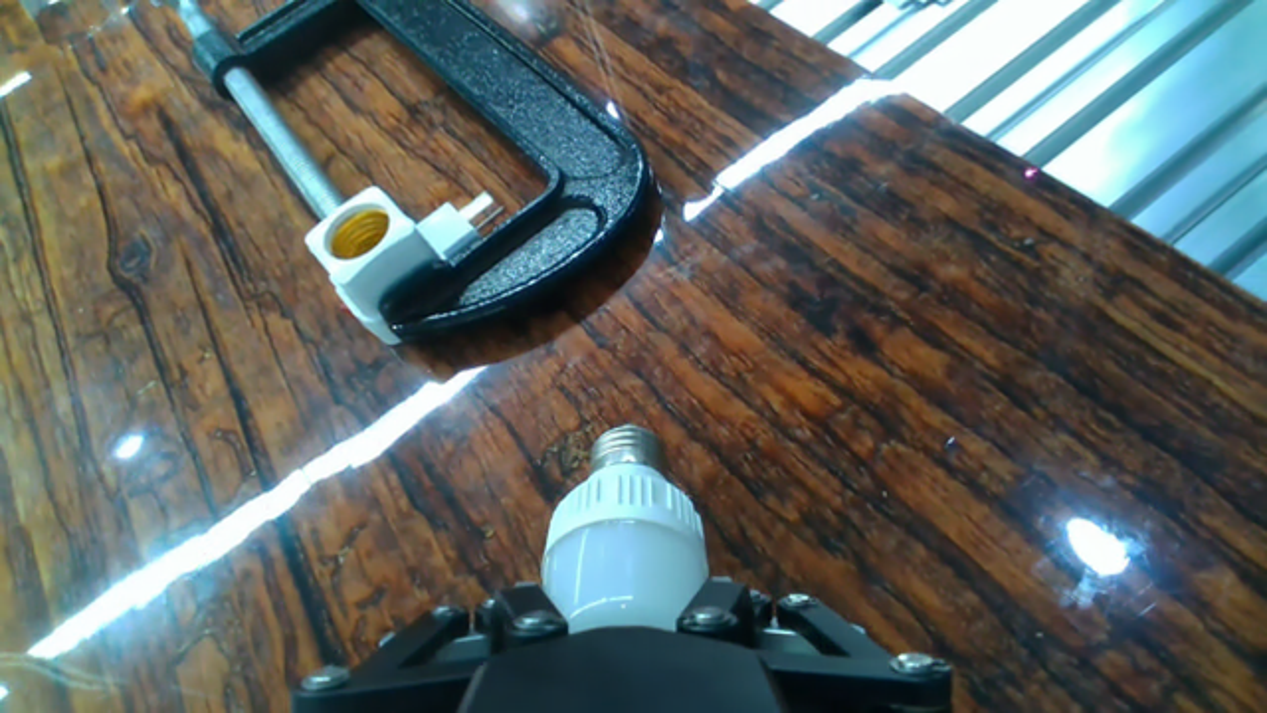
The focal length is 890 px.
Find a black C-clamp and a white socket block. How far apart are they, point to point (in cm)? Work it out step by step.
Black C-clamp: at (507, 266), depth ≈ 37.6 cm
White socket block: at (363, 276), depth ≈ 35.9 cm
Gap across the image ≈ 5.5 cm
Depth gap = 37.6 − 35.9 = 1.7 cm
Straight-line distance = √(gap across the image² + depth gap²) = √(5.5² + 1.7²) = 5.8 cm
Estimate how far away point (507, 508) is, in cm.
33.7
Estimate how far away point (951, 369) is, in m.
0.318
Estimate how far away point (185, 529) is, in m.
0.371
